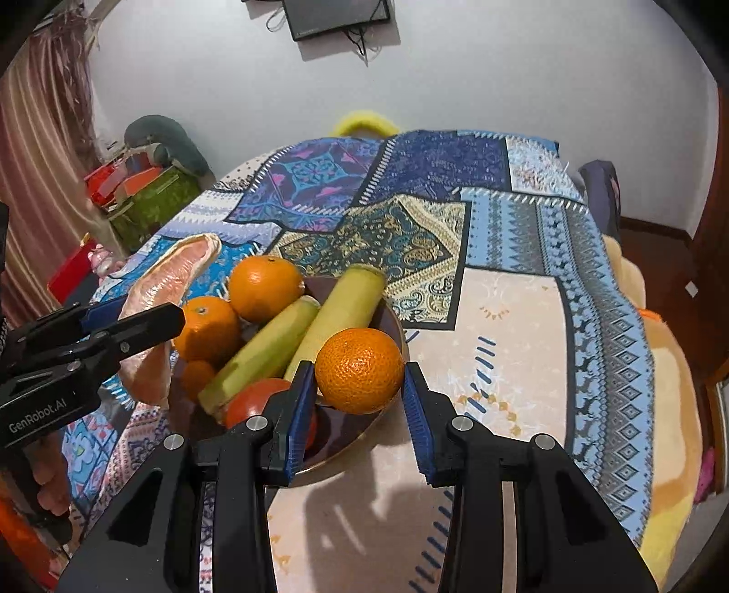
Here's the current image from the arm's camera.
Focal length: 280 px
Question: Which has more distance from the camera: the surface at (156, 462) or the surface at (409, 65)? Answer in a sentence.
Answer: From the camera's viewpoint, the farther of the surface at (409, 65) and the surface at (156, 462) is the surface at (409, 65).

Question: If I'm looking through this camera, how far away is the surface at (565, 308)? Answer in a sentence.
Answer: The z-distance from the camera to the surface at (565, 308) is 0.180 metres.

Question: The surface at (487, 362) to the surface at (325, 132), how far? Answer in a sentence.
Answer: Going straight from the surface at (487, 362) to the surface at (325, 132) covers 1.251 metres.

